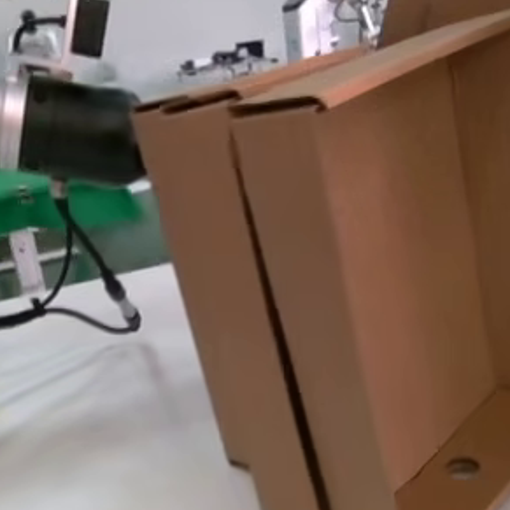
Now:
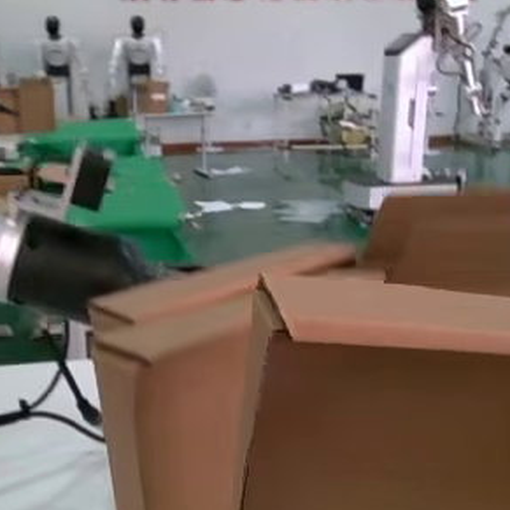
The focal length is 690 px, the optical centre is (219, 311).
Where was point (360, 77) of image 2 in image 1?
[259, 44]
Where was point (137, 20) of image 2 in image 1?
[28, 14]
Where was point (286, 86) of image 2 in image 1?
[188, 63]
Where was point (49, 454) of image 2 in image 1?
[66, 356]
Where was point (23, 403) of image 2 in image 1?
[36, 302]
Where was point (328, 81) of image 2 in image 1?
[229, 51]
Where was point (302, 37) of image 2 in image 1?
[196, 13]
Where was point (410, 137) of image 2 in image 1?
hidden
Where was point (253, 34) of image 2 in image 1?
[146, 15]
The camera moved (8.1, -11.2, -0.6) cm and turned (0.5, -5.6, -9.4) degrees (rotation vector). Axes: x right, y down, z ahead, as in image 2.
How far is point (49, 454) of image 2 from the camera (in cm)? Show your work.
In image 1: (66, 356)
Lens distortion: small
With the camera's turn undone = (66, 356) rotated by (-0.5, 5.6, 9.4) degrees = (129, 341)
Parallax in y = 341 - 454 = -113 px
Pixels from centre = 341 - 311 = 30 px
Depth = (focal length * move down - pixels from centre * move ahead) / parallax = (690 * (-11.2) - 30 * (-0.6)) / (-113) = (-7728 - (-18)) / (-113) = -7710 / (-113) = 68.2 cm
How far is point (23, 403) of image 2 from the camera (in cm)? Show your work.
In image 1: (36, 302)
Lens distortion: small
With the camera's turn undone = (36, 302) rotated by (-0.5, 5.6, 9.4) degrees = (110, 284)
Parallax in y = 284 - 403 = -119 px
Pixels from centre = 284 - 311 = -27 px
Depth = (focal length * move down - pixels from centre * move ahead) / parallax = (690 * (-11.2) - (-27) * (-0.6)) / (-119) = (-7728 - 16.2) / (-119) = -7744.2 / (-119) = 65.1 cm
